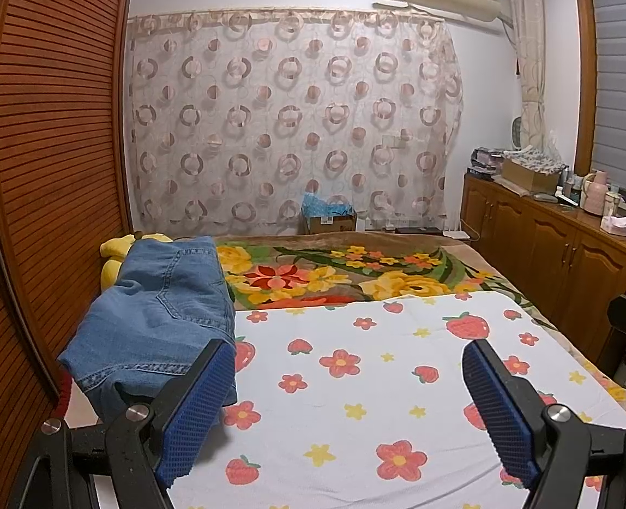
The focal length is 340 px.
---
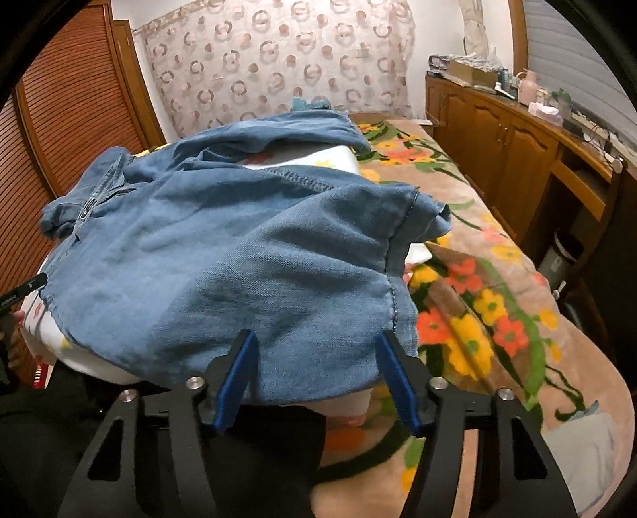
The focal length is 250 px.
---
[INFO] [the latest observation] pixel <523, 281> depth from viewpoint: 0.3 m
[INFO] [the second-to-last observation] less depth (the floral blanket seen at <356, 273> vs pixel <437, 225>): The floral blanket seen at <356, 273>
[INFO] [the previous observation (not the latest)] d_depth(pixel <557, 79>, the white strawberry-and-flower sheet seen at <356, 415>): 1.2 m
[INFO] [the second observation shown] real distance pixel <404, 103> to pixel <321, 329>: 2.3 m
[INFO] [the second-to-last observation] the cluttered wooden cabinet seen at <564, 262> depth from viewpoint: 1.3 m
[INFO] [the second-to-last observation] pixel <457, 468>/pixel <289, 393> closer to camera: Pixel <457, 468>
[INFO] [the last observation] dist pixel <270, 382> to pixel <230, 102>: 2.3 m
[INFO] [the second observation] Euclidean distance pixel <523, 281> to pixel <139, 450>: 0.5 m
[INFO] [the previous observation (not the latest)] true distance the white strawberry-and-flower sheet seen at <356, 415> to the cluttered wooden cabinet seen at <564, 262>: 1.6 m
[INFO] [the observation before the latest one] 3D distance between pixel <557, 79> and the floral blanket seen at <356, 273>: 1.9 m
